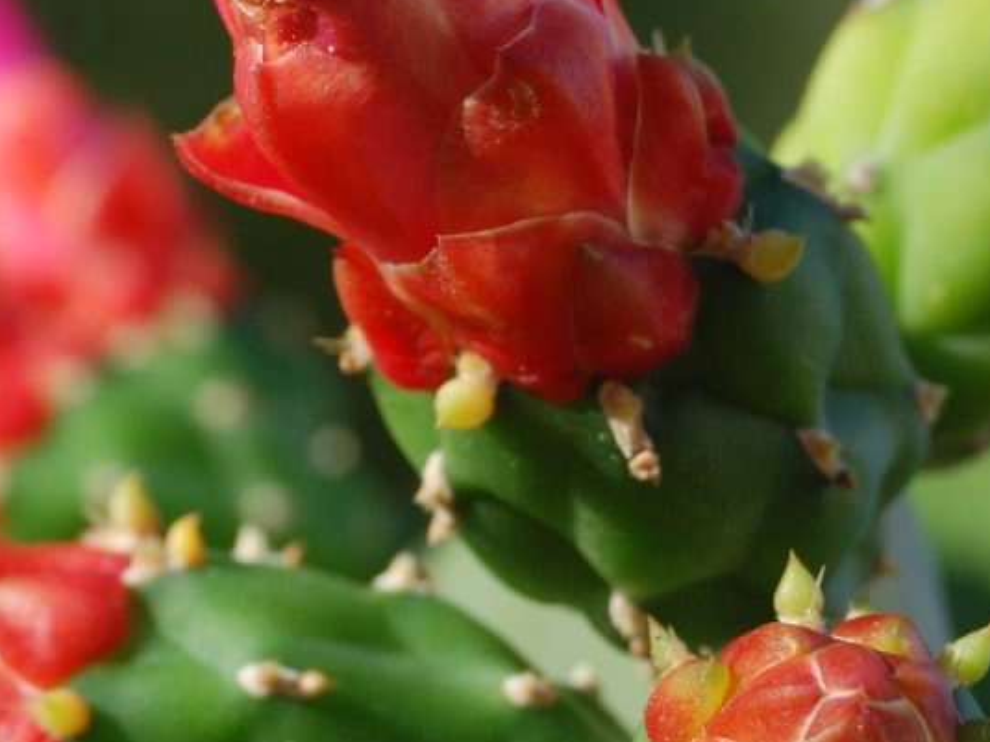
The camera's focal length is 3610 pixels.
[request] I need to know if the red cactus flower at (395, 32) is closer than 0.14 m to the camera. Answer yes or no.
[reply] no
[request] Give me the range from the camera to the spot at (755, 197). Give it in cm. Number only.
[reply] 21.7
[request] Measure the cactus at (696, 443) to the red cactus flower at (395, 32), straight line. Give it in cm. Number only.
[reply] 3.3
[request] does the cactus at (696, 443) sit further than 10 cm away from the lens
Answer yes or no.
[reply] yes
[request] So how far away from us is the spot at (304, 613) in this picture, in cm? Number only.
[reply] 22.8
